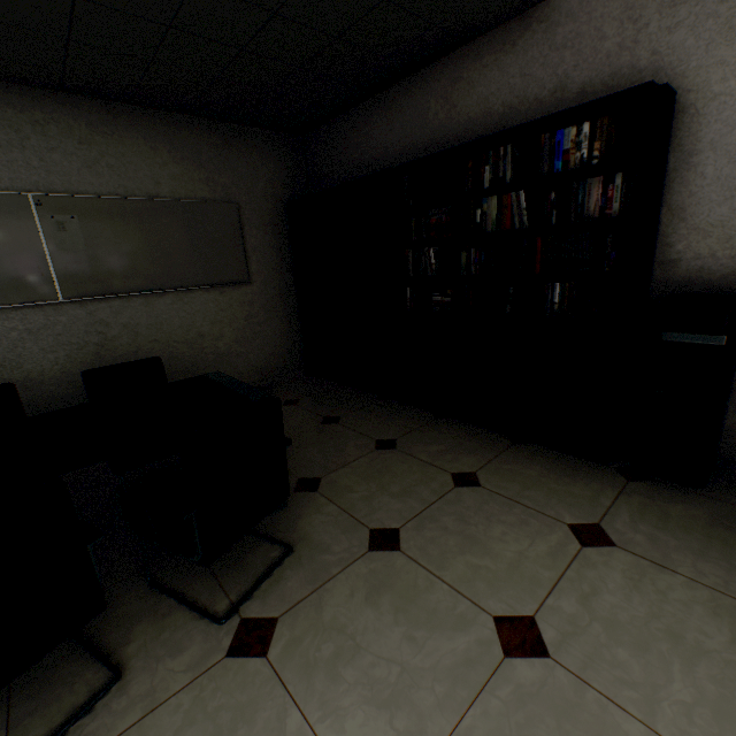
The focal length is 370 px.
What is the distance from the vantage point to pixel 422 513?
7.05 ft

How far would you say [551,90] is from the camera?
99.9 inches

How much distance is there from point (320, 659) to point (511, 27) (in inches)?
155

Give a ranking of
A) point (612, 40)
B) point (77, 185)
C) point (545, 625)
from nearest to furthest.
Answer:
point (545, 625) < point (612, 40) < point (77, 185)

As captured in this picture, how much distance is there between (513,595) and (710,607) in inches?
29.6

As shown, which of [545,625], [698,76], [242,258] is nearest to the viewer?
[545,625]

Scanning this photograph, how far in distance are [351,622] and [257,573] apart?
1.83 ft

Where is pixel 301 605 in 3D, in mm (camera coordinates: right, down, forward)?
(-292, 1048, 1624)

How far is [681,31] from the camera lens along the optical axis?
202cm

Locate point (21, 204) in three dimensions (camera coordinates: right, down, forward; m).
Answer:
(-2.88, -1.36, 3.06)

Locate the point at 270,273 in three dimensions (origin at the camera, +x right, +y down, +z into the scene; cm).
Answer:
(-122, -120, 464)

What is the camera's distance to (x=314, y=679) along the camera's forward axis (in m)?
1.33

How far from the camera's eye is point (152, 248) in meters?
3.73

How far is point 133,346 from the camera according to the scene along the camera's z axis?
3.78m

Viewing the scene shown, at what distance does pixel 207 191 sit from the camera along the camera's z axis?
400 centimetres

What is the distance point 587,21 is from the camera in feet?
7.57

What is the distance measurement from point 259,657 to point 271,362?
3720mm

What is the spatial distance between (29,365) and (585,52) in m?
4.91

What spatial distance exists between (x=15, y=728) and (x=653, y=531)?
2.76m

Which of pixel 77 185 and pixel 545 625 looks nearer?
pixel 545 625

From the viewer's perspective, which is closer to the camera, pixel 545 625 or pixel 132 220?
pixel 545 625

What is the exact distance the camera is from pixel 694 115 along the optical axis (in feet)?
6.77

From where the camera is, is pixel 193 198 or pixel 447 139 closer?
pixel 447 139
